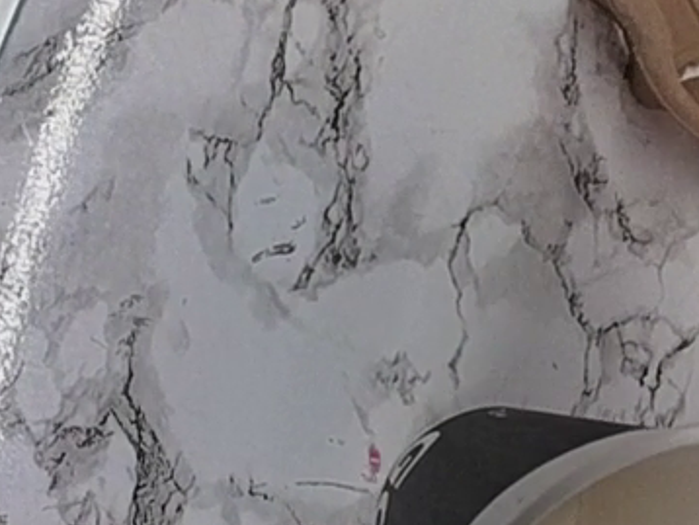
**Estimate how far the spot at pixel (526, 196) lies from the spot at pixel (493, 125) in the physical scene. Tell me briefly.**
Somewhere around 2.5 cm.

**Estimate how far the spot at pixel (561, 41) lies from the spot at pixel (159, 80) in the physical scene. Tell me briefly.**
Somewhere around 13.1 cm.

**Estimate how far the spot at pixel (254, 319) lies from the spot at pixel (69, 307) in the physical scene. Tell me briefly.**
Somewhere around 5.5 cm.

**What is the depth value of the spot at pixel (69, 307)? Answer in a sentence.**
It's about 18.5 cm away.

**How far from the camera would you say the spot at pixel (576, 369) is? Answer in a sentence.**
It's 21.4 cm away.

